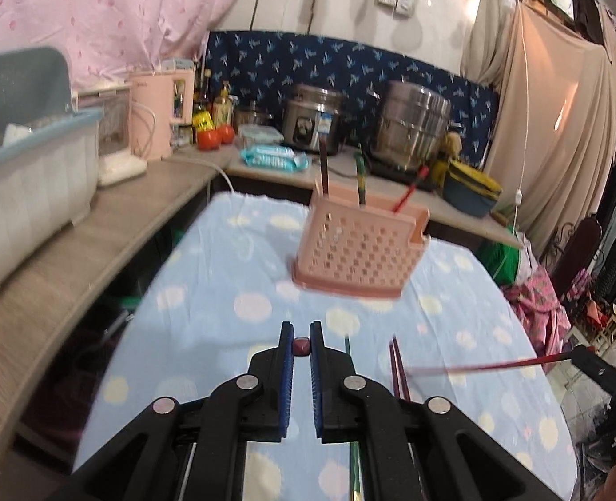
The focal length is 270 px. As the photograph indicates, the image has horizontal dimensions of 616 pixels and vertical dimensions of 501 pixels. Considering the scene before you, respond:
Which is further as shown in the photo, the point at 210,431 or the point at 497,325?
the point at 497,325

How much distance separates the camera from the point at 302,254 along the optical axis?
0.393 m

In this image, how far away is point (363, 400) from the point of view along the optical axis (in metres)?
0.065

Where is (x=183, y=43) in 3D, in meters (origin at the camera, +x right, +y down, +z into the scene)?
(-0.522, -0.892, 0.827)

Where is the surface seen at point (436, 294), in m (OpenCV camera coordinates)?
(0.241, 0.080, 0.468)

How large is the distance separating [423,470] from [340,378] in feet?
0.131

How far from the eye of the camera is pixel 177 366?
0.826 ft

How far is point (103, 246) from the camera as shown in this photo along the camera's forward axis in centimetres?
31.0

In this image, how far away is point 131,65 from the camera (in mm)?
582

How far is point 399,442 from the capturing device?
0.048 m

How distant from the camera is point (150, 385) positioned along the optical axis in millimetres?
223

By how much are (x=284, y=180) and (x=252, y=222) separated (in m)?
0.270

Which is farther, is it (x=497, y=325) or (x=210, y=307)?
(x=497, y=325)

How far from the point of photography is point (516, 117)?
2.969 feet

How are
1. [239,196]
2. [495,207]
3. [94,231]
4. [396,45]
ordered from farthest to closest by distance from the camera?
[495,207] → [396,45] → [239,196] → [94,231]

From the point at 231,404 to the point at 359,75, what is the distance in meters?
1.313

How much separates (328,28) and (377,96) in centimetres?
44.4

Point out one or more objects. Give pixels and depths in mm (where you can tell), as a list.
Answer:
- dark red chopstick [302,346]
- grey-lidded tub [12,156]
- steel steamer pot [416,125]: 831 mm
- rice cooker [314,118]: 913 mm
- green chopstick [354,481]: 188 mm
- wooden side counter [57,281]
